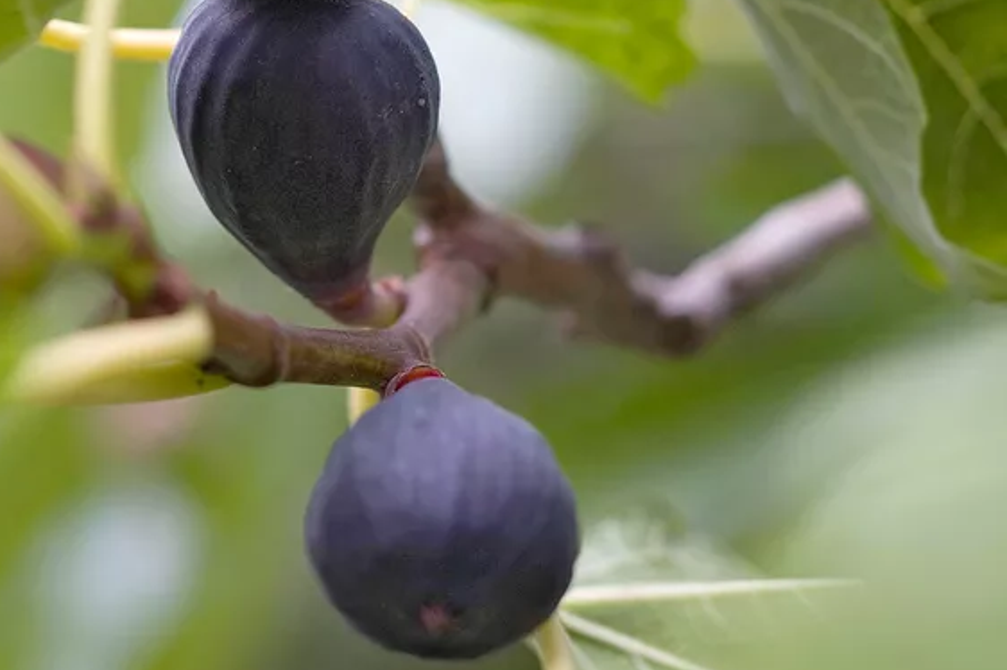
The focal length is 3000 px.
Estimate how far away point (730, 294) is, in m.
0.614
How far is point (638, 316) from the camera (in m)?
0.591
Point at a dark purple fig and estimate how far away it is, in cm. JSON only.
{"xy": [305, 122], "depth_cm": 42.7}
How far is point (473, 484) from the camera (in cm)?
41.4
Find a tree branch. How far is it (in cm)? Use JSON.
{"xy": [525, 273], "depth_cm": 54.1}
